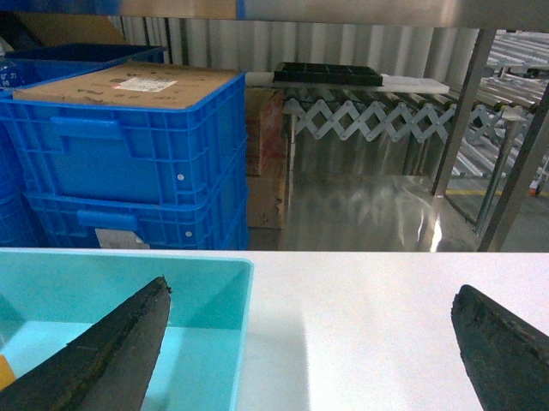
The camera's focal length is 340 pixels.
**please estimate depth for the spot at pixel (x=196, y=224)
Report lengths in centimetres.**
It's 58.2 cm away.

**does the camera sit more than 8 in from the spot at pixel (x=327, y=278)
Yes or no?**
Yes.

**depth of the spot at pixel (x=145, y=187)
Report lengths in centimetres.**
Roughly 55.9 cm.

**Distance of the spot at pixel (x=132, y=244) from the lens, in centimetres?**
That's 61.8 cm.

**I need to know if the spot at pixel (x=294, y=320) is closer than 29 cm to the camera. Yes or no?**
No.

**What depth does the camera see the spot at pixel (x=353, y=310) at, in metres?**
0.453 m or so.

